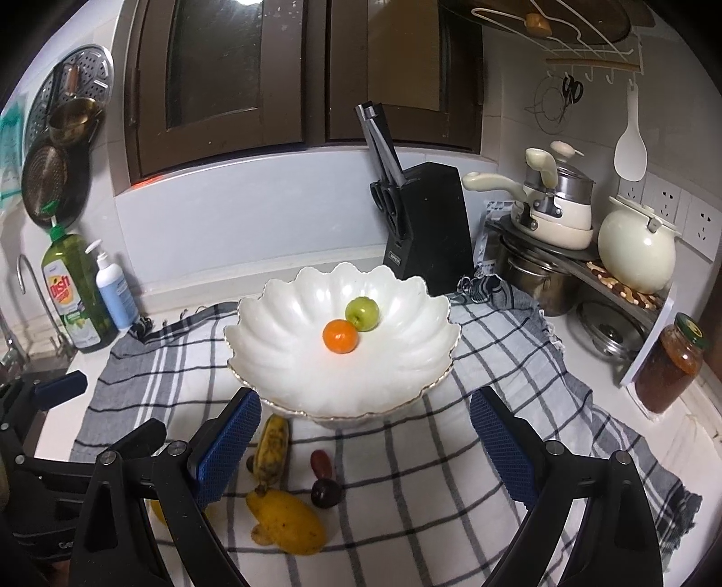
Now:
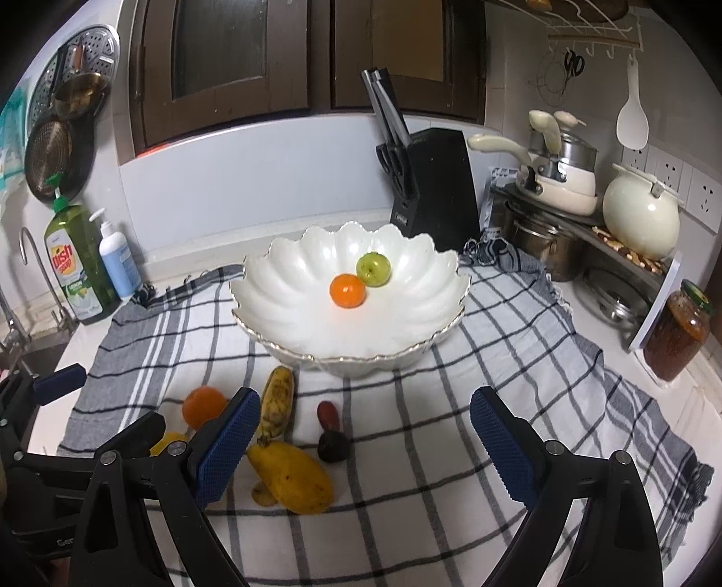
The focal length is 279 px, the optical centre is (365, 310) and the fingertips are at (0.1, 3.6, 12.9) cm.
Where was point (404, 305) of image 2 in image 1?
[396, 350]
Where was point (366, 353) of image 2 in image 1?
[357, 405]
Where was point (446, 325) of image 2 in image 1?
[436, 379]
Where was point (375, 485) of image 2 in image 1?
[365, 528]
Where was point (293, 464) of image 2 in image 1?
[289, 513]
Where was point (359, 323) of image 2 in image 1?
[352, 369]
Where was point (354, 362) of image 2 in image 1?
[344, 420]
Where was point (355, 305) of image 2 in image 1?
[347, 351]
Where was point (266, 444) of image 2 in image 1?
[264, 492]
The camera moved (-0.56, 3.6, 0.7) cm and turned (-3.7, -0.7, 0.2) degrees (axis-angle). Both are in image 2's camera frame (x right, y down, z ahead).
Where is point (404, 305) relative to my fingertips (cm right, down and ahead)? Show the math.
Match in image 1: (396, 350)
Lens distortion: small
With the camera's turn undone = (396, 350) rotated by (3.7, 0.7, -0.2) degrees = (399, 332)
Shift in y = 332 − 305 = 27 px
Pixels from centre = 332 − 310 = 22 px
Depth = (focal length × move down − pixels from centre × move ahead) / shift = (279 × 3.6 − 22 × 0.7) / 27 = (1004.4 − 15.4) / 27 = 989 / 27 = 36.6 cm
Right of the camera ≈ 5.3 cm
Down from the camera ≈ -0.7 cm
Offset = (right, down, depth) − fingertips = (5.3, -0.7, 36.6) − (0.1, 3.6, 12.9) = (5.2, -4.3, 23.7) cm
Between the fingers? no
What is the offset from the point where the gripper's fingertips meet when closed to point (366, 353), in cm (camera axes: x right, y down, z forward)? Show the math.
Match in image 1: (357, 405)
Lens distortion: too large to triangulate
Depth by eye ≈ 30.0 cm
Right of the camera = (x − centre x) × depth / focal length = (366 − 365) × 30.0 / 279 = 0.1 cm
Down from the camera = (y − centre y) × depth / focal length = (353 − 310) × 30.0 / 279 = 4.6 cm
Offset = (right, down, depth) − fingertips = (0.1, 4.6, 30.0) − (0.1, 3.6, 12.9) = (0.0, 1.0, 17.1) cm
Between the fingers? no
